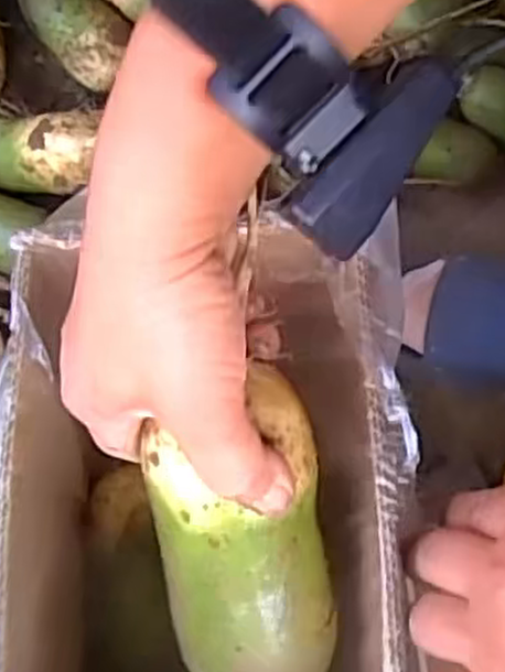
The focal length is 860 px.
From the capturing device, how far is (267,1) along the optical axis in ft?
0.80

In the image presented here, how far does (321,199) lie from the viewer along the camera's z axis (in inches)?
11.24

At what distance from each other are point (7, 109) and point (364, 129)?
0.50 meters

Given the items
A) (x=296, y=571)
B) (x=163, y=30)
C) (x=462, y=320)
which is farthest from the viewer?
(x=462, y=320)

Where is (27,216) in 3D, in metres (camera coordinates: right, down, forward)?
(-0.176, -0.093, 0.663)

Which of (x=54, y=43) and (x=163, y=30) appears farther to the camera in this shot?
(x=54, y=43)

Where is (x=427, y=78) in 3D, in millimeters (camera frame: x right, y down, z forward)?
(57, -84, 282)

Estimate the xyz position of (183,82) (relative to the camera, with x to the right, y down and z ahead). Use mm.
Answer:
(-20, -74, 248)

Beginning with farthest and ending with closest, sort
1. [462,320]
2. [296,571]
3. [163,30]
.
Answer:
[462,320], [296,571], [163,30]

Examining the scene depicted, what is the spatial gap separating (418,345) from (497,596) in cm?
41.5

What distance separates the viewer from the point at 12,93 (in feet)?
2.38

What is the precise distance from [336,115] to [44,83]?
542mm

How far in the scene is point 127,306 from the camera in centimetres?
27.2

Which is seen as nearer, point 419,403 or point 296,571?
point 296,571

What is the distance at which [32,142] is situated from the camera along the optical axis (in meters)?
0.63

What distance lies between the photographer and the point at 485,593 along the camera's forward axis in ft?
0.92

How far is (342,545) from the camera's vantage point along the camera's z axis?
39.0cm

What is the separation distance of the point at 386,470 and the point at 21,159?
0.43 metres

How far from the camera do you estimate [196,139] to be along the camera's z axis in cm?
25.4

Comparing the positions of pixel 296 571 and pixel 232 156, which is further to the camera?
pixel 296 571

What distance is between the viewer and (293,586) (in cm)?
33.7

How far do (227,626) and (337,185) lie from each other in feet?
0.57

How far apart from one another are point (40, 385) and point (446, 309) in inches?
16.28
